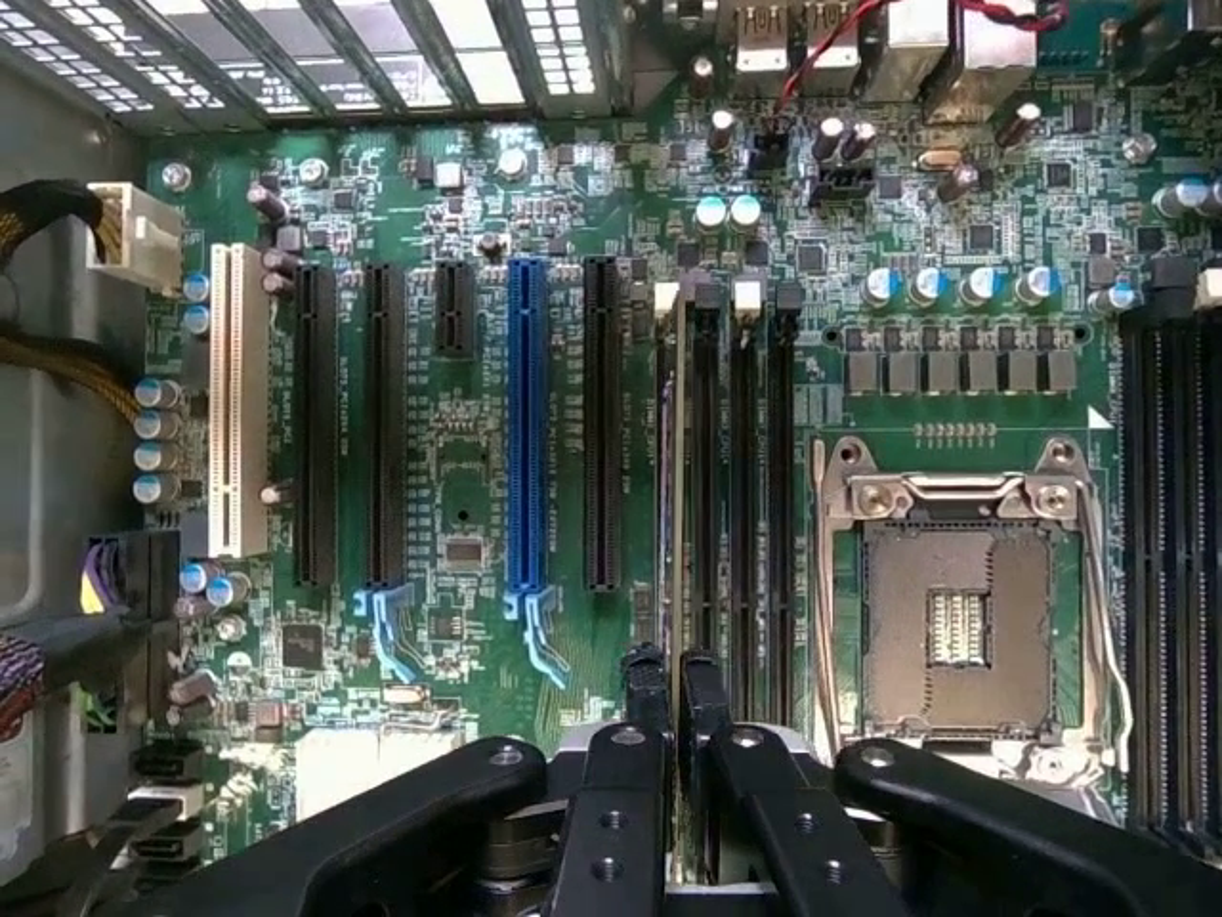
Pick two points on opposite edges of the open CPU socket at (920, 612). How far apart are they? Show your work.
True size ≈ 7.5 cm
Endpoints: (818, 612), (1106, 612)
Size in the image = 1106 - 818 = 288 px
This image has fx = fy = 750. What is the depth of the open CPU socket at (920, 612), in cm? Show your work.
Distance = focal length × true size / size in the image = 750 × 7.5 / 288 = 19.5 cm
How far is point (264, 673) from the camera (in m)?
0.216
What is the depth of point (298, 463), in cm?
20.6
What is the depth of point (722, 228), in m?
0.206
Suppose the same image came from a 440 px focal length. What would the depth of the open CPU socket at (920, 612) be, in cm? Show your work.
Distance = focal length × true size / size in the image = 440 × 7.5 / 288 = 11.5 cm
